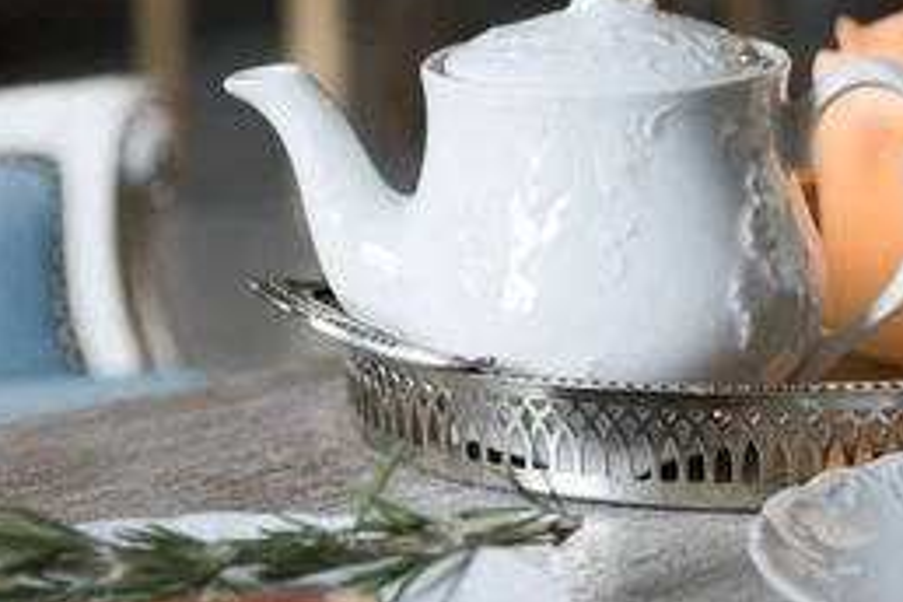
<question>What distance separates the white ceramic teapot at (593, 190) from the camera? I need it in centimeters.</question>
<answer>93.7</answer>
